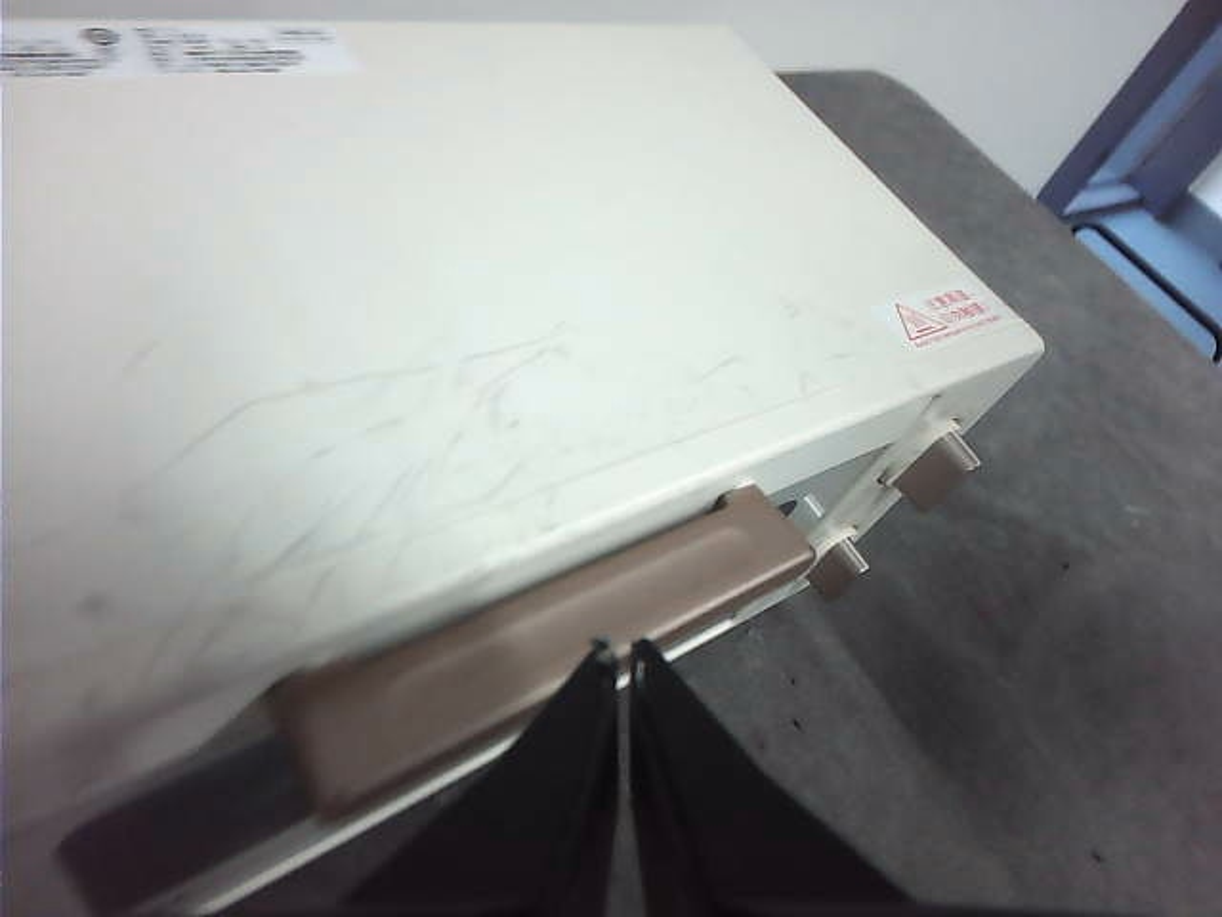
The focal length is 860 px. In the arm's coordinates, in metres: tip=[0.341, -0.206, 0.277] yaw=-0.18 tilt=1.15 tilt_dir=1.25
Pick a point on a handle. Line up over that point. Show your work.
Handle: at (516, 661)
Spot straight below the gripper: (562, 755)
Error right in the image ≈ -0.009 m
Error up in the image ≈ 0.026 m
Image right, in the arm's axes = (cos(yaw), sin(yaw)) = (cos(-0.18), sin(-0.18)) = (0.984, -0.179)
Image up, in the arm's axes = (-sin(yaw), cos(yaw)) = (0.179, 0.984)
Move = error right × image right + error up × image up = -0.009 × (0.984, -0.179) + 0.026 × (0.179, 0.984) = (-0.004, 0.027) m
Goal = tip + move = (0.341, -0.206) + (-0.004, 0.027) = (0.337, -0.179) m
Length of the move = √((-0.004)² + 0.027²) = 0.027 m
Already lined up (within 0.02 m)? 0.027 ≥ 0.02, so no
